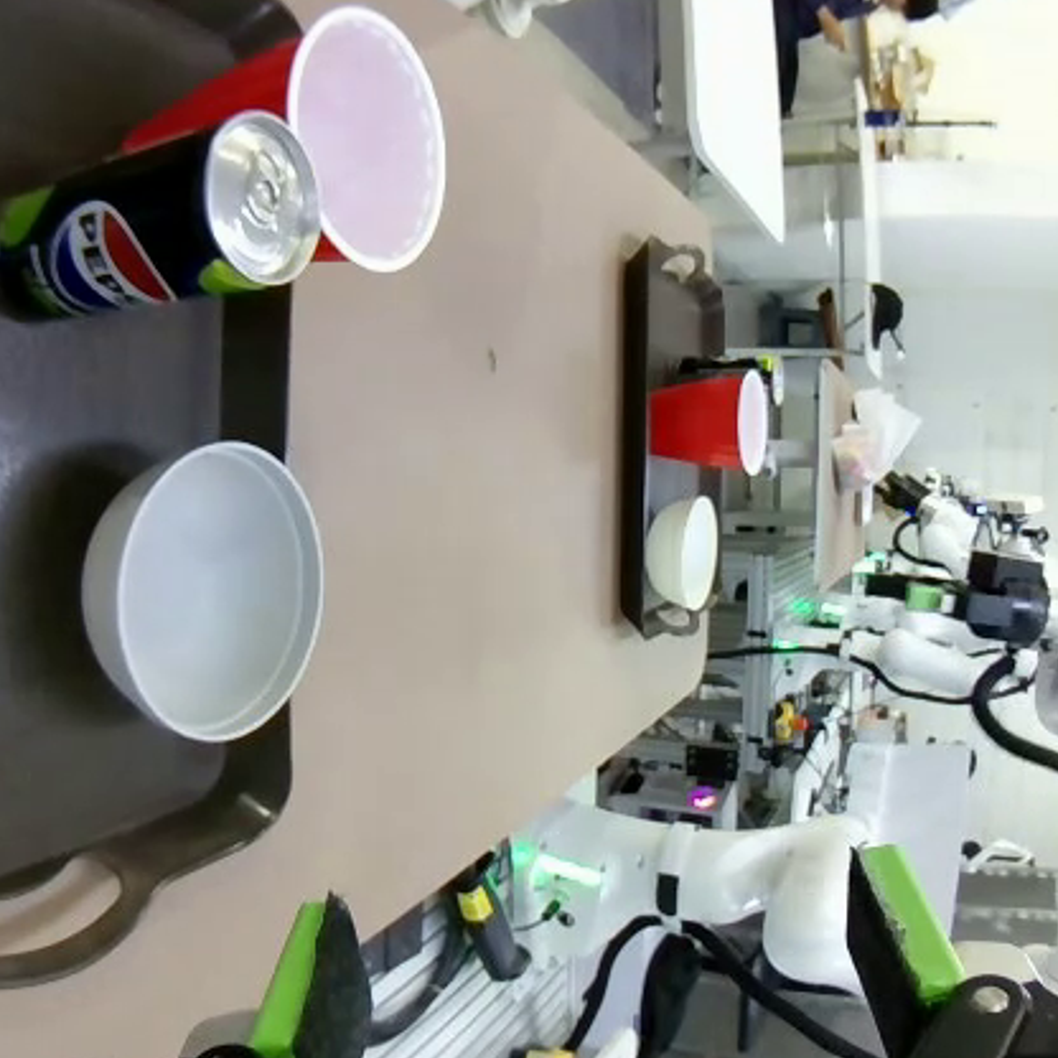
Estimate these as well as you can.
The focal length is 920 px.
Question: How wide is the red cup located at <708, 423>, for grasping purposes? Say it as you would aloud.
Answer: seventy-eight millimetres

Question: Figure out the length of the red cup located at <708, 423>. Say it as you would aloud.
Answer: one hundred fourteen millimetres

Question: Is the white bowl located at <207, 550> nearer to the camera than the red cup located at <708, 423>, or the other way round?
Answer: the white bowl

